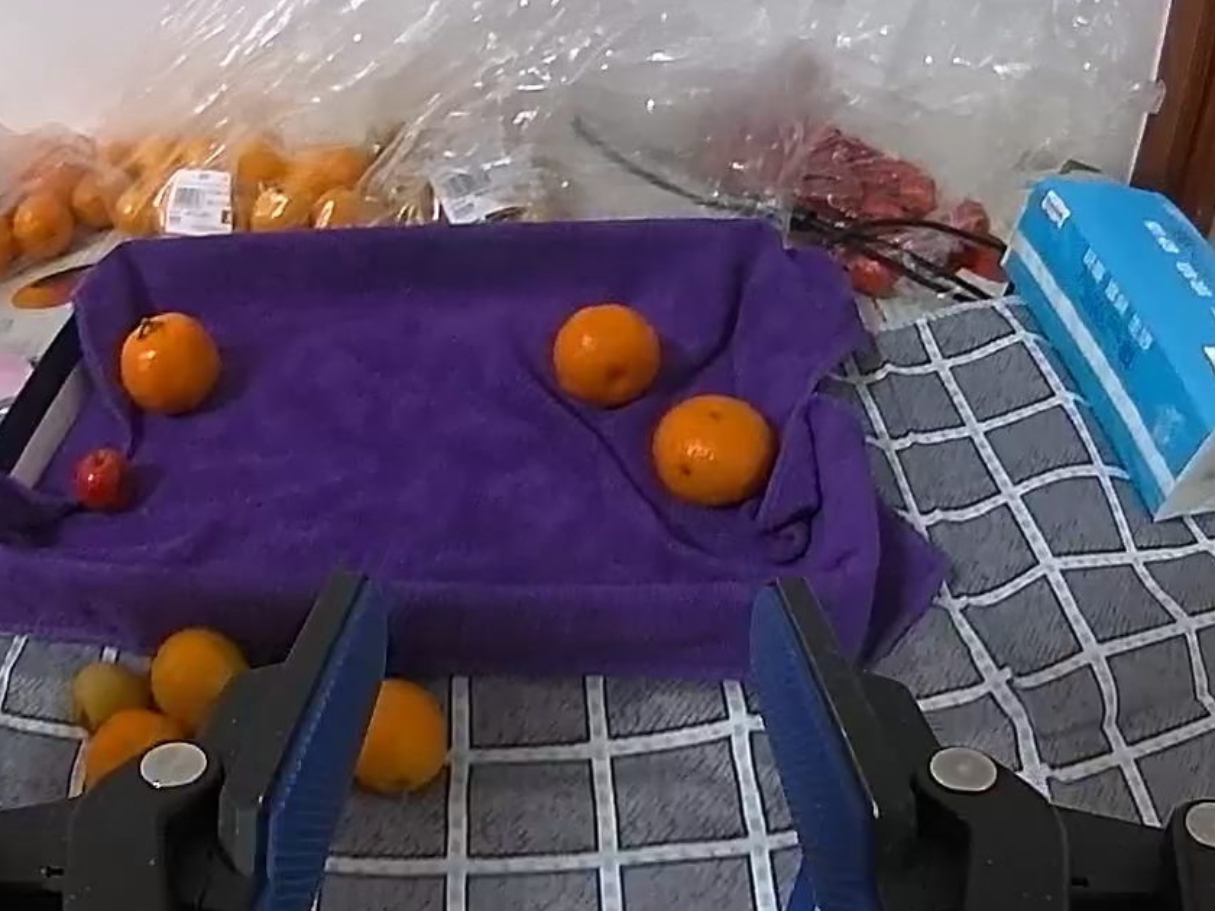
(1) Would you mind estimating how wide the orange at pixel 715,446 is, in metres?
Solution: Around 0.042 metres across.
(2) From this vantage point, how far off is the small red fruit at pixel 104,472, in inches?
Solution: It's 12.2 inches away.
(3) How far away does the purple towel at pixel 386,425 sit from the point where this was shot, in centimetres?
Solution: The purple towel at pixel 386,425 sits about 34.4 centimetres away.
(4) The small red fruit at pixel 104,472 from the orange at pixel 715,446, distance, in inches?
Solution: Just about 9.0 inches.
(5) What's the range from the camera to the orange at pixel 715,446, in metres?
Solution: The orange at pixel 715,446 sits about 0.299 metres away.
